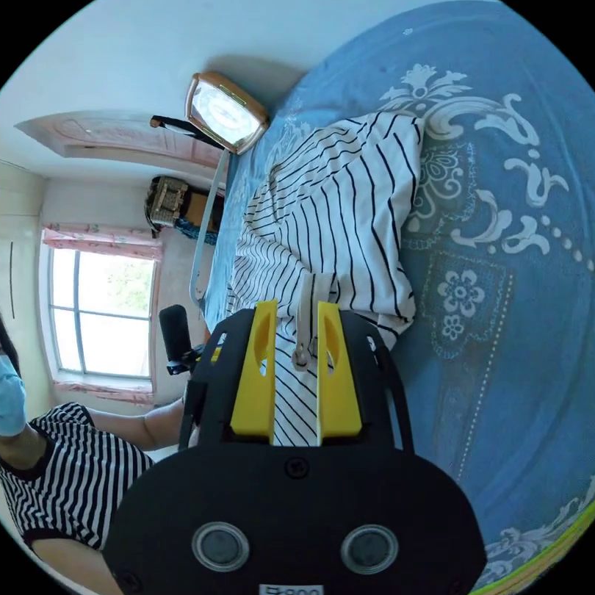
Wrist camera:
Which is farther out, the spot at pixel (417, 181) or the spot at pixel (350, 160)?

spot at pixel (350, 160)

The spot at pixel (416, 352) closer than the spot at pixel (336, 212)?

yes

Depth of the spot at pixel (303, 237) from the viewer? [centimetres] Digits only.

37.0

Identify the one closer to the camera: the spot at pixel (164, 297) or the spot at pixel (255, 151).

spot at pixel (255, 151)

